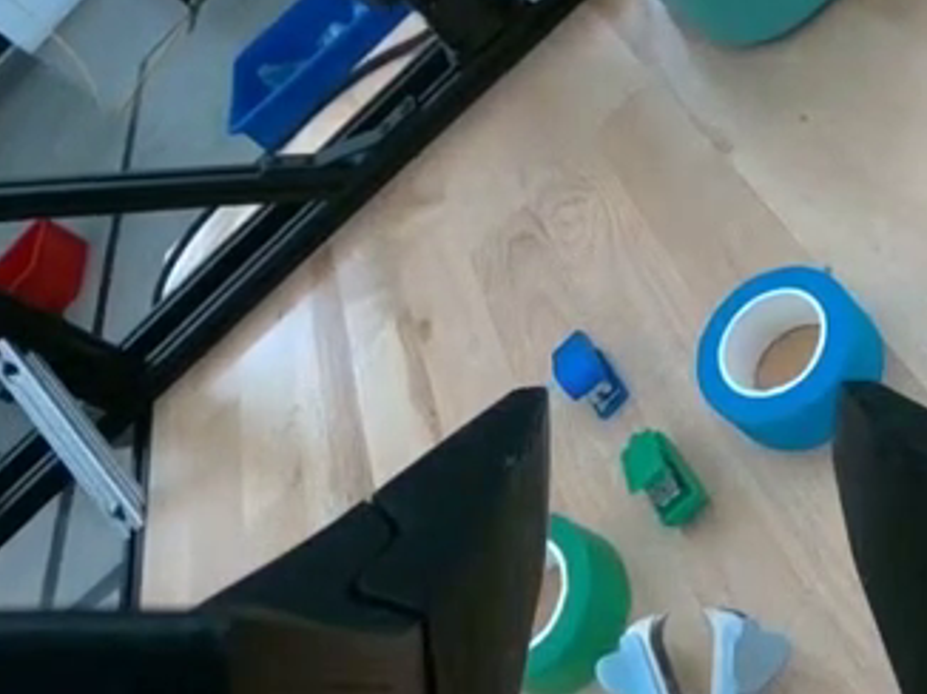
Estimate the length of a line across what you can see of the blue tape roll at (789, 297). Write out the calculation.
Actual span: about 6.0 cm
Edges: (734, 422), (844, 287)
Span in the image = sqrt((844 - 734)^2 + (422 - 287)^2) = 174 px
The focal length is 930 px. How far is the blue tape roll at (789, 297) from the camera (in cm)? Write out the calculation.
Distance = focal length * actual span / span in the image = 930 * 6.0 / 174 = 32.1 cm
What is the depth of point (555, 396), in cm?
41.5
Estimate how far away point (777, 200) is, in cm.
39.6
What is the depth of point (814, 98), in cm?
41.6
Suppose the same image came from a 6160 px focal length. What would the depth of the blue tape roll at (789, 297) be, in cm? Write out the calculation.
Distance = focal length * actual span / span in the image = 6160 * 6.0 / 174 = 212.4 cm
